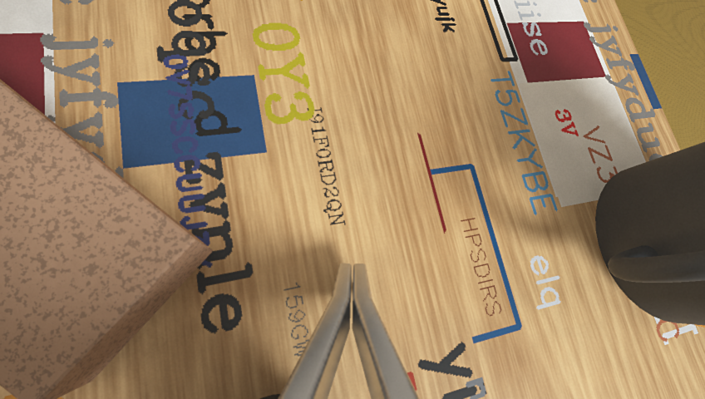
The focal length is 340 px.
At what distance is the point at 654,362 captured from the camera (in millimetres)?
176

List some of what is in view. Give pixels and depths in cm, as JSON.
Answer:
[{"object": "box", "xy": [75, 257], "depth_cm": 10.4}]

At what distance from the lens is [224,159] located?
0.155 m

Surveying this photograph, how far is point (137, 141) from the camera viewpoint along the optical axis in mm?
149

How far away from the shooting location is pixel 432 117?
185 millimetres

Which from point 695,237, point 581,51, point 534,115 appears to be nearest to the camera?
point 695,237

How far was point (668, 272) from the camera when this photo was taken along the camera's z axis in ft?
0.403

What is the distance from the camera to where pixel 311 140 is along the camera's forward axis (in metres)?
0.167

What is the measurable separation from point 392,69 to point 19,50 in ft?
0.562

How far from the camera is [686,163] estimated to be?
157mm

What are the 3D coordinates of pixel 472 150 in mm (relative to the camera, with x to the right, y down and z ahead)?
(65, -26, 185)

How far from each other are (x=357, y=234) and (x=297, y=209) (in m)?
0.030

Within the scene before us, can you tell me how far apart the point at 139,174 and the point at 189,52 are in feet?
0.211

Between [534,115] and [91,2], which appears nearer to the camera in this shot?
[91,2]

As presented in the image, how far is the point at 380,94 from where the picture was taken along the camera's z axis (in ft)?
0.596

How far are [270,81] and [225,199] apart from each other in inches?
2.49

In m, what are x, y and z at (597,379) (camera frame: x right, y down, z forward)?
(0.119, 0.088, 0.167)

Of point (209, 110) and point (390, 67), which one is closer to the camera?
point (209, 110)
